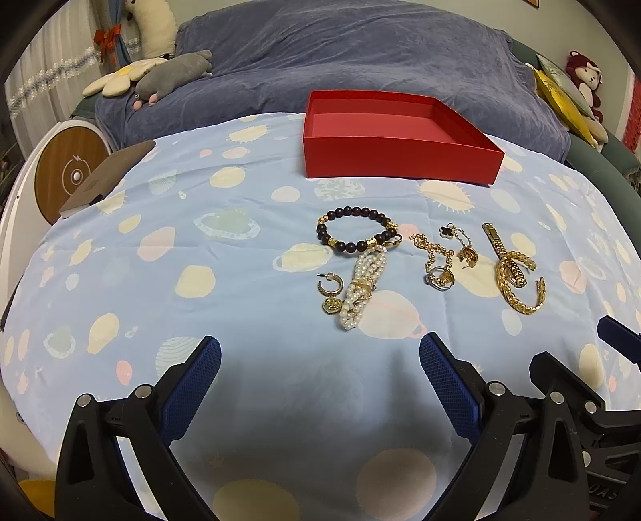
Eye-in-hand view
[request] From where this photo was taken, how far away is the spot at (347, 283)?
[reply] I'd say 17.5 cm.
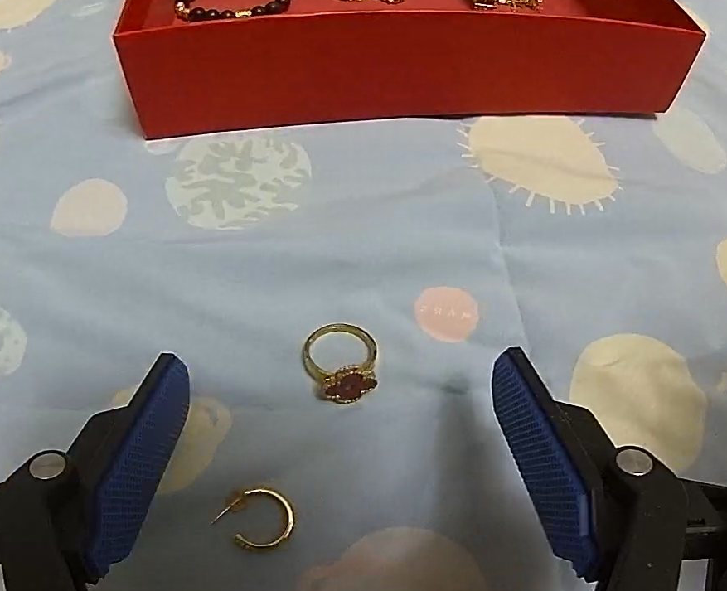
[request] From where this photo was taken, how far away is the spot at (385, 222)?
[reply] I'd say 16.7 cm.
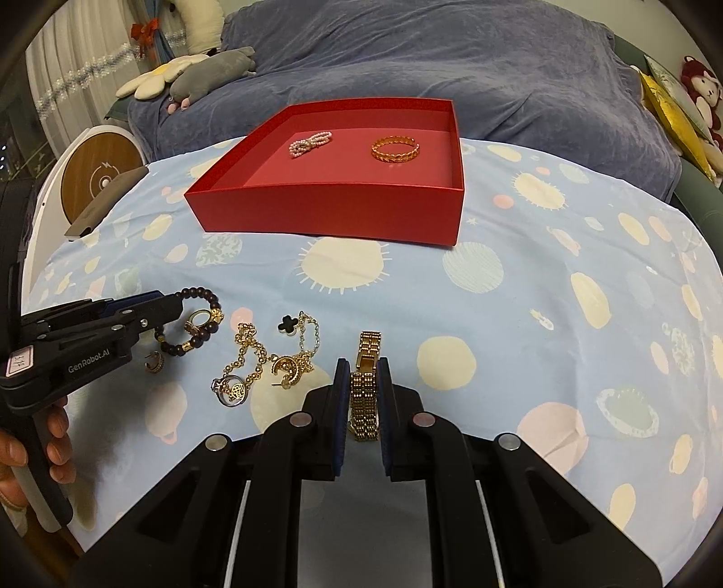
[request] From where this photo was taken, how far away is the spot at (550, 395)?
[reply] I'd say 12.6 cm.
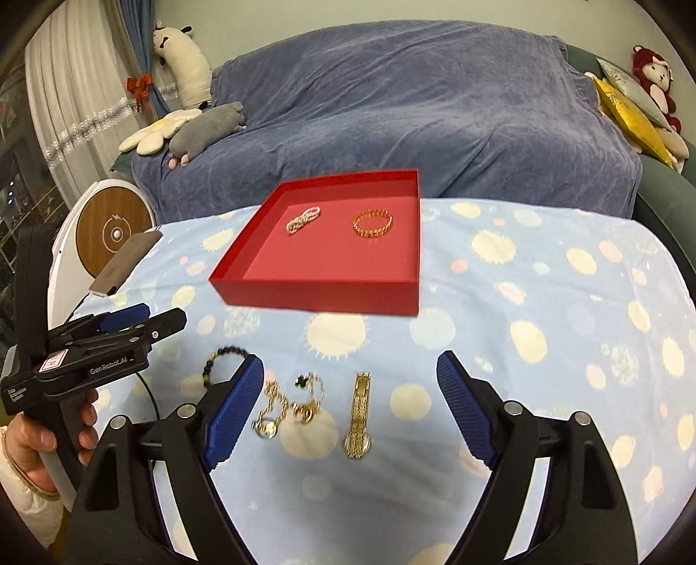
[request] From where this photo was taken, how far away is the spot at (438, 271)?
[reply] I'd say 29.6 cm.
